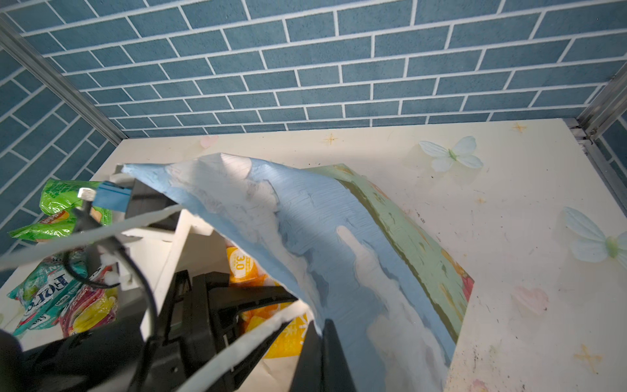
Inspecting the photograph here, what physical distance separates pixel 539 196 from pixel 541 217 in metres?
0.037

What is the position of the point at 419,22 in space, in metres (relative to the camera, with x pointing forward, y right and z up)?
(0.353, 0.160, 0.274)

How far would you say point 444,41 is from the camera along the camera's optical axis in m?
0.369

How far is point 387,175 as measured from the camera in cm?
42.5

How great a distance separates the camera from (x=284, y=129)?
56.7 cm

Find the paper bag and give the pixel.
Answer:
(322, 220)

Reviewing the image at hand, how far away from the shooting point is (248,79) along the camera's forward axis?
0.470 metres

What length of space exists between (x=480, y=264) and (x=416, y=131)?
10.68 inches

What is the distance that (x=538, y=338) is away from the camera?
0.872ft

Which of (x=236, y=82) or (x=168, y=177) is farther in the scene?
(x=236, y=82)

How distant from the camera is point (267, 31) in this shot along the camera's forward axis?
1.288ft

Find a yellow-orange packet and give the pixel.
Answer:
(288,335)

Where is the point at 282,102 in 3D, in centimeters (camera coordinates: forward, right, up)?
(50.3, -8.2, 21.8)

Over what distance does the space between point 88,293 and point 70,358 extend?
33.1 cm

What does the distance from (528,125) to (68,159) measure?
42.27 inches

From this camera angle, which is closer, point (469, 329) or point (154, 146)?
point (469, 329)

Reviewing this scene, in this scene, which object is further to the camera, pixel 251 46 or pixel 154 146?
pixel 154 146

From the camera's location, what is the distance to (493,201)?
0.363 meters

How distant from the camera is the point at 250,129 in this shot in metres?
0.582
